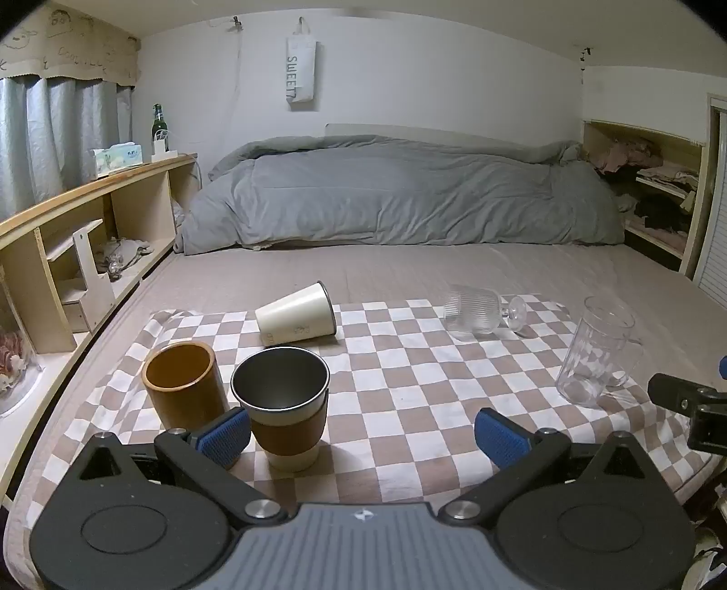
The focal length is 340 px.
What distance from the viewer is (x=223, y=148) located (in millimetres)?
1203

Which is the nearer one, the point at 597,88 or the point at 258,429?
the point at 258,429

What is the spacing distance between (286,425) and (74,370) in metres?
0.522

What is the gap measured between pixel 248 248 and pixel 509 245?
93.3 centimetres

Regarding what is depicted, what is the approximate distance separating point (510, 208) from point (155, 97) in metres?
1.583

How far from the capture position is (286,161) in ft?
3.645

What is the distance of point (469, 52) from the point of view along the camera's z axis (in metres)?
1.095

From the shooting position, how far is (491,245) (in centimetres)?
115.1

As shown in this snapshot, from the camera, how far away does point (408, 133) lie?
129.4 centimetres

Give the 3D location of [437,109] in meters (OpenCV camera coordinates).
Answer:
(0.336, -0.999, 1.254)

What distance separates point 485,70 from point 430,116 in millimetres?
394

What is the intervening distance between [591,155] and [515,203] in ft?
2.661

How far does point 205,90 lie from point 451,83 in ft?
3.539

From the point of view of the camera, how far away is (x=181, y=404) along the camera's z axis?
0.788 ft

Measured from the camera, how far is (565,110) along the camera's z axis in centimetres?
127.0

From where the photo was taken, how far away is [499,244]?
3.808 ft

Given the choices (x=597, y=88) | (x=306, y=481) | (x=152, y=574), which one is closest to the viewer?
(x=152, y=574)

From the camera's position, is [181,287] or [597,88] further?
[597,88]

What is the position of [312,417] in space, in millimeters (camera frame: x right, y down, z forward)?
(-41, 71, 272)

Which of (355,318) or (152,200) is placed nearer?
(355,318)

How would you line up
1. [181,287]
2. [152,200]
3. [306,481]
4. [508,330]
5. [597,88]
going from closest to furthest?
[306,481]
[508,330]
[181,287]
[152,200]
[597,88]

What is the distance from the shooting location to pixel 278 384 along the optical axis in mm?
315

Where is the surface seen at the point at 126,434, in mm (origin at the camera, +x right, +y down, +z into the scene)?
(-288, 126, 326)
